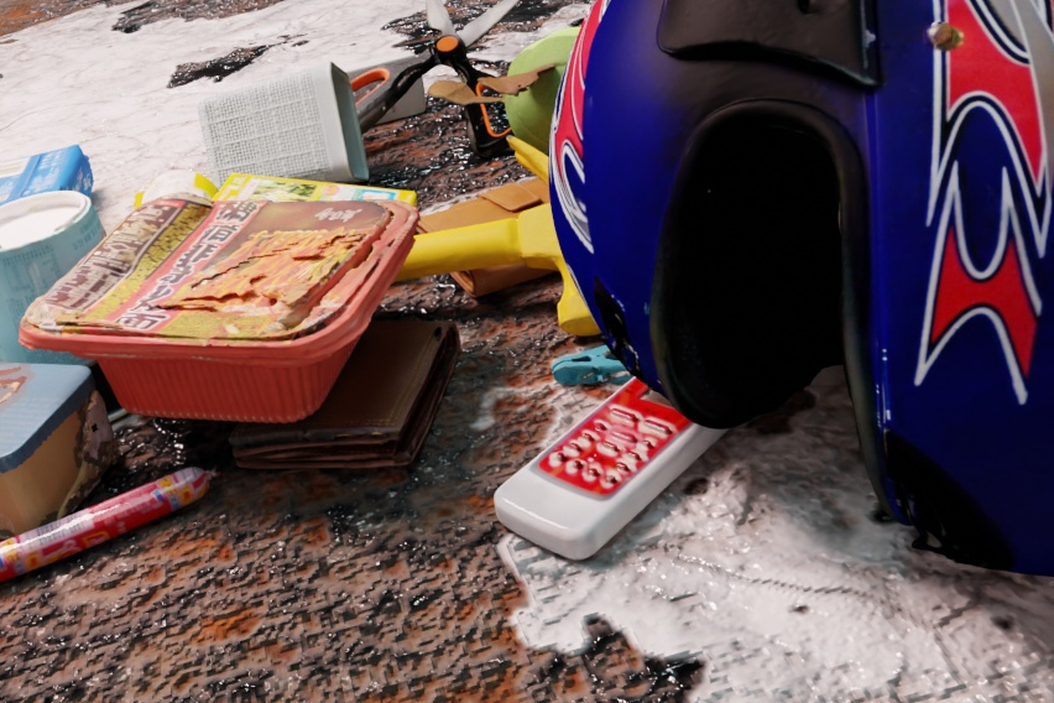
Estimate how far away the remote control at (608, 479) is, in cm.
53.5
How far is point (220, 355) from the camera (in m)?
0.575
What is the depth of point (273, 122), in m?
0.847
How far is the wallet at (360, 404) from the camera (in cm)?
62.5
